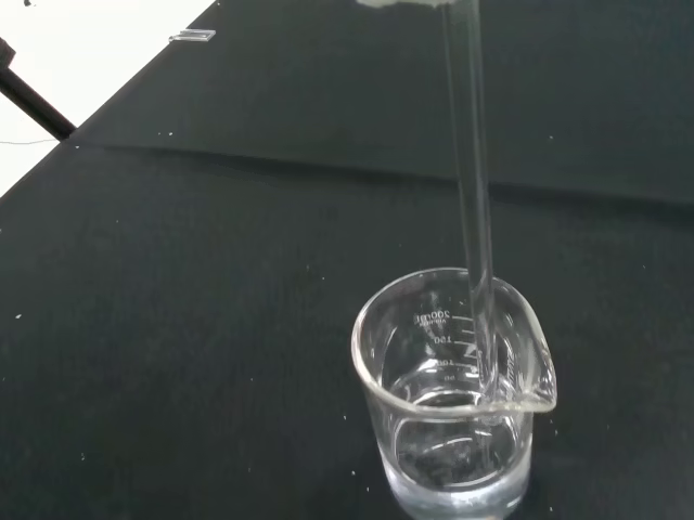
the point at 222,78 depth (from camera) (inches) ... 24
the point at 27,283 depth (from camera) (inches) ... 17
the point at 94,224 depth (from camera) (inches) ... 19
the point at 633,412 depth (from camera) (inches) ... 12
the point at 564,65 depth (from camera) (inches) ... 21
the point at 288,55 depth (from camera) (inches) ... 24
